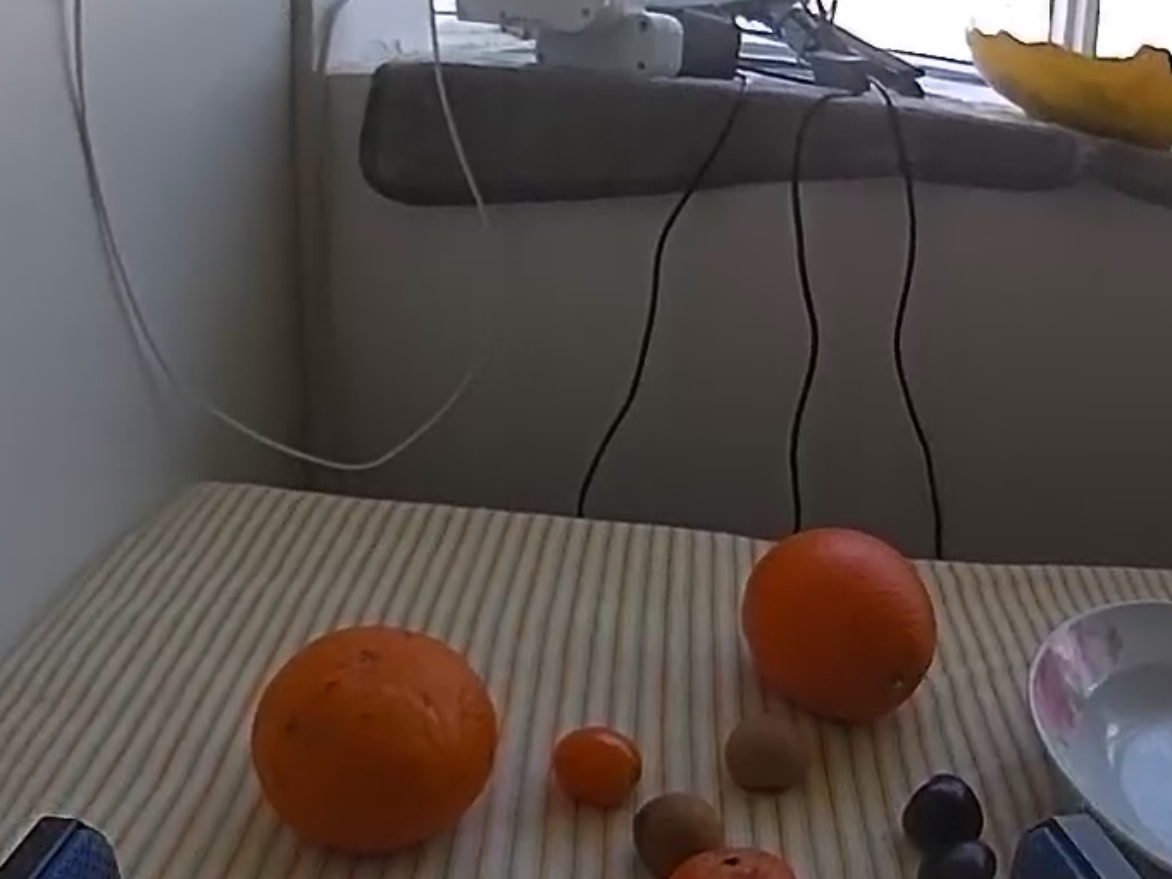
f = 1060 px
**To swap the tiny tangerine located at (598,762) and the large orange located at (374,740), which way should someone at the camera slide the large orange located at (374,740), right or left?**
Right.

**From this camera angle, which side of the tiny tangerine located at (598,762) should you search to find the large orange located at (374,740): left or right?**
Left.

